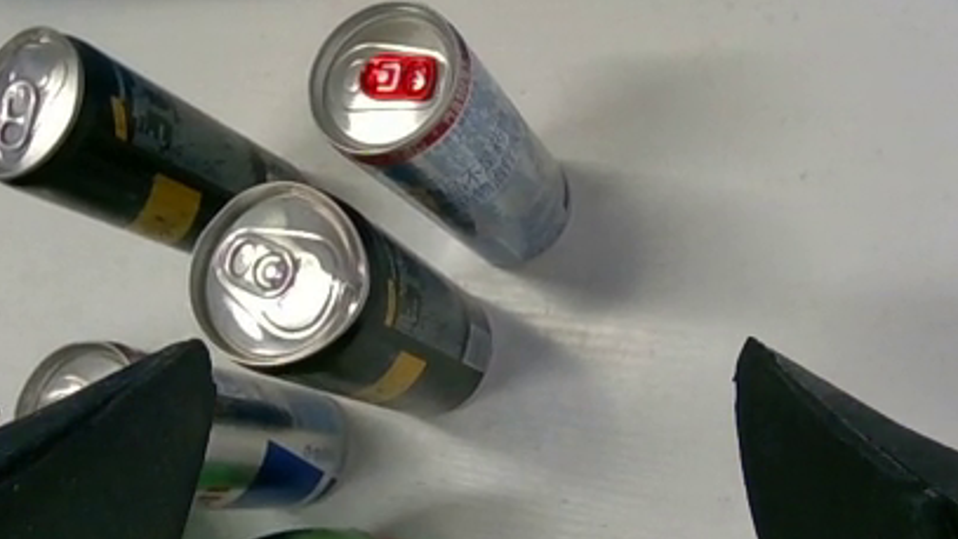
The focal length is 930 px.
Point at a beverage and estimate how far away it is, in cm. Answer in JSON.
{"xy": [406, 100], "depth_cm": 27.9}
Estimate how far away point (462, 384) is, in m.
0.360
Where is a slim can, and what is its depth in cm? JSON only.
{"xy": [311, 300], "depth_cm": 25.4}
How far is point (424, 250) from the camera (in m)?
0.412
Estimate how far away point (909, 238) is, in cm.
34.6
